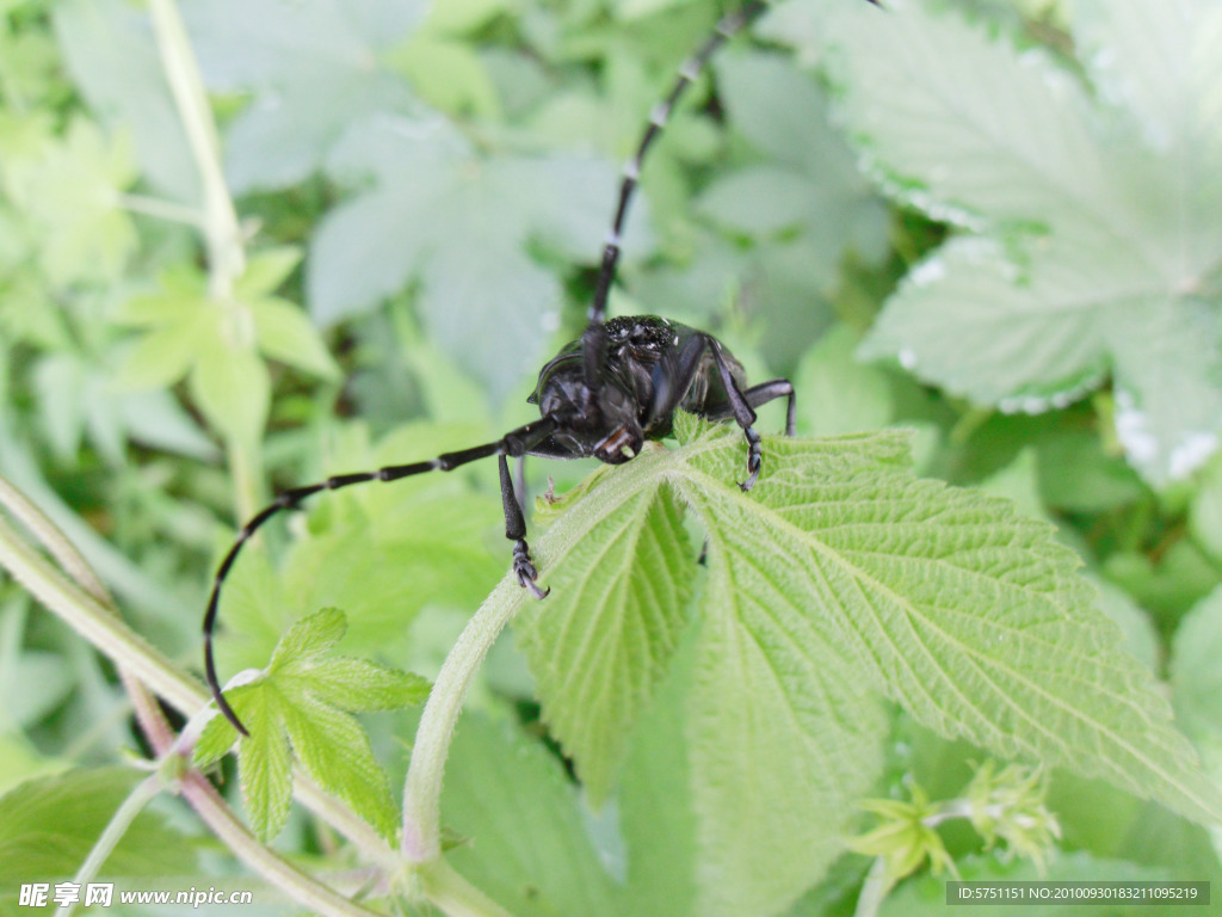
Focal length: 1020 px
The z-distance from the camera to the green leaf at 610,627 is 0.08 m.
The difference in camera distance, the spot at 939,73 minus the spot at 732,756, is 0.04 m.
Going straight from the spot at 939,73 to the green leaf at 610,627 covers 0.08 m.
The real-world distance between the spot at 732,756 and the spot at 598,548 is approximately 0.02 m.
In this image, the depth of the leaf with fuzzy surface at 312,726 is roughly 0.07 m.
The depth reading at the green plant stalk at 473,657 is 0.07 m.
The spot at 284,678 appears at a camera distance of 0.07 m.
